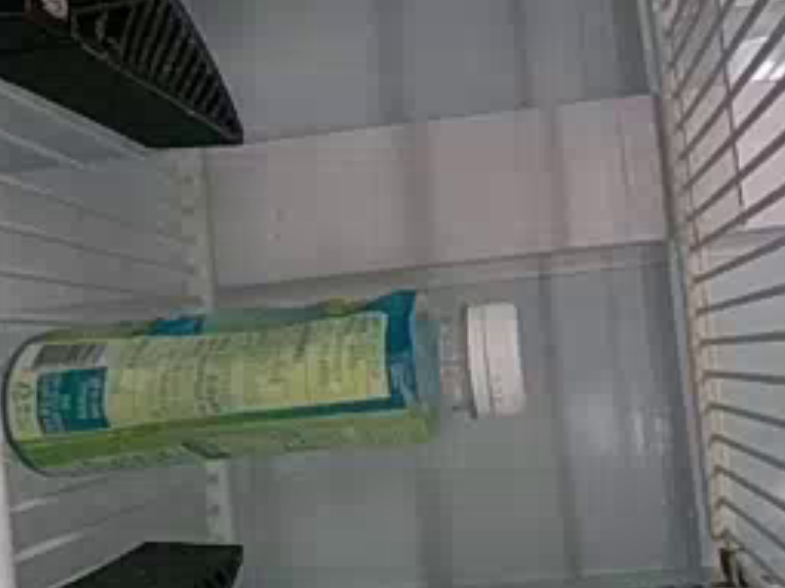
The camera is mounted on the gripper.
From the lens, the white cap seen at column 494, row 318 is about 22.8cm away.
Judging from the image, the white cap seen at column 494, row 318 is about 3.7cm long.
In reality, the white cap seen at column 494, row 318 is 1.8cm wide.
